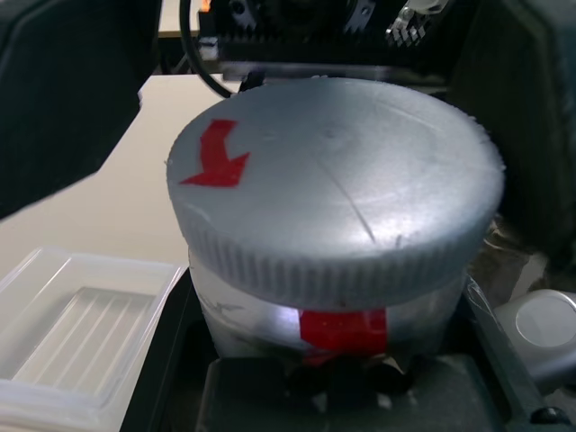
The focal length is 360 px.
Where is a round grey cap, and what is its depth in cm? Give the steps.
Location: (327, 193)
Edge pixels: (170, 194), (500, 194)
Apparent size = 500 - 170 = 330 px
Physical size ~ 5.6 cm
Distance = focal length * physical size / apparent size = 360 * 5.6 / 330 = 6.1 cm
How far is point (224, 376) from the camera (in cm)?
6.2
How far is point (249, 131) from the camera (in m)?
0.070
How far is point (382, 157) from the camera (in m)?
0.065
